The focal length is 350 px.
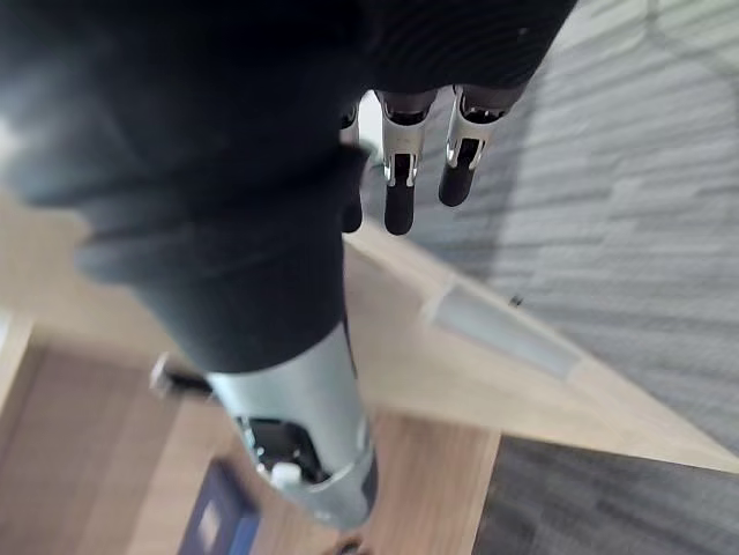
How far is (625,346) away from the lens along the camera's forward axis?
2.288ft

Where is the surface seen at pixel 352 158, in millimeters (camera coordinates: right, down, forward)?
(-1, -24, 65)

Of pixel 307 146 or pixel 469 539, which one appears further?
pixel 469 539

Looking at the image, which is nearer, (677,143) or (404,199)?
(404,199)

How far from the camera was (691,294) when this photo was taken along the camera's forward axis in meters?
0.648

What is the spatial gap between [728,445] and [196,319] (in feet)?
2.642

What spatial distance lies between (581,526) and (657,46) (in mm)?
1164

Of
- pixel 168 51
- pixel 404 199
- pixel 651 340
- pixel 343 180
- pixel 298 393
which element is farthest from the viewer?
pixel 651 340

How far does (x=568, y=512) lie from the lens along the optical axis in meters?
0.662

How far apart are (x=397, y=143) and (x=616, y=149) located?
100.3 cm

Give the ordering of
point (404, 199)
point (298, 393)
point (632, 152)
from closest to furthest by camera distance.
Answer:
point (298, 393), point (404, 199), point (632, 152)

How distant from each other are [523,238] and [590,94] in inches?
18.34

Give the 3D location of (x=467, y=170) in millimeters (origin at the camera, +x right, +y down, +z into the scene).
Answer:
(48, -54, 158)

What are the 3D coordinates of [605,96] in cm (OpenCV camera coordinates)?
(67.8, -53.3, 96.0)

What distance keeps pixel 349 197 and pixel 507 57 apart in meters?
0.041

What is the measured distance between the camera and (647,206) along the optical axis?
2.519ft

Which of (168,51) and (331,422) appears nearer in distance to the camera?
(168,51)

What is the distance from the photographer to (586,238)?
84.5cm

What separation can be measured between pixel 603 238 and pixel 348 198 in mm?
944

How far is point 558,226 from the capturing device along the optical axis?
2.996ft

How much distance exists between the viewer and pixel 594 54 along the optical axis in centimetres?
105.0

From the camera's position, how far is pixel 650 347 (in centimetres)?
66.5

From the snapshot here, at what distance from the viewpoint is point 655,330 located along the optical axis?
26.39 inches
